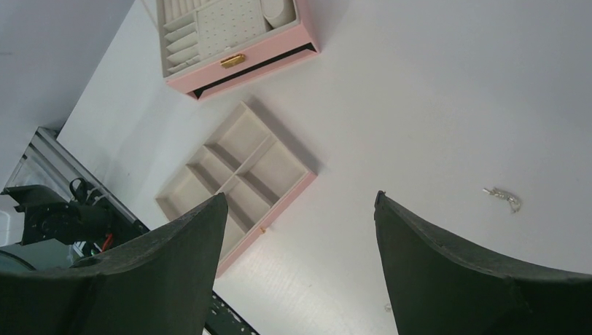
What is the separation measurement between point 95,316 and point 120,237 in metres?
0.574

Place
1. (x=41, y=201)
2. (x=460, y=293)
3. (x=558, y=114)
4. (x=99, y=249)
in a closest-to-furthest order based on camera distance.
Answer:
(x=460, y=293) → (x=558, y=114) → (x=41, y=201) → (x=99, y=249)

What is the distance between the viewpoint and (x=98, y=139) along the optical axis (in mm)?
630

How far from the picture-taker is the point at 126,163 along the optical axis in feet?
1.940

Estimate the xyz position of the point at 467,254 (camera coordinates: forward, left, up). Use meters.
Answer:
(0.079, -0.044, -0.022)

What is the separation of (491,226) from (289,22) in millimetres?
362

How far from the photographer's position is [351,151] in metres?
0.436

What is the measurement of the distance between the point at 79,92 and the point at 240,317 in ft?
2.076

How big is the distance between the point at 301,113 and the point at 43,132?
604 millimetres

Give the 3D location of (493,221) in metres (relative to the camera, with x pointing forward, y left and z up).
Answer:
(0.359, -0.231, -0.063)

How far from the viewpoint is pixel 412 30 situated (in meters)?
0.432

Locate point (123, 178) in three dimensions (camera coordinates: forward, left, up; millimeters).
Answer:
(587, 320, -20)

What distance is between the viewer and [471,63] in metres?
0.396

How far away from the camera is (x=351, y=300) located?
0.404 m

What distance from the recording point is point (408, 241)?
10.1 centimetres

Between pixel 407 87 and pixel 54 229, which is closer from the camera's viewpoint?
pixel 407 87

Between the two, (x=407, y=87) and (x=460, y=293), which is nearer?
(x=460, y=293)

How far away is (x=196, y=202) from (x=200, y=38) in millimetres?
253

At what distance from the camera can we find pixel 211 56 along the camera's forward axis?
0.457 metres

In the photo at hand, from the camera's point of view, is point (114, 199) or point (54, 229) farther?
point (114, 199)

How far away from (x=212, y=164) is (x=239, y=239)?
0.130m

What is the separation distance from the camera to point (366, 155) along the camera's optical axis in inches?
16.81

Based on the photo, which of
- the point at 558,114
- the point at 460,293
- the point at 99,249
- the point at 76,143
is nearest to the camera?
the point at 460,293
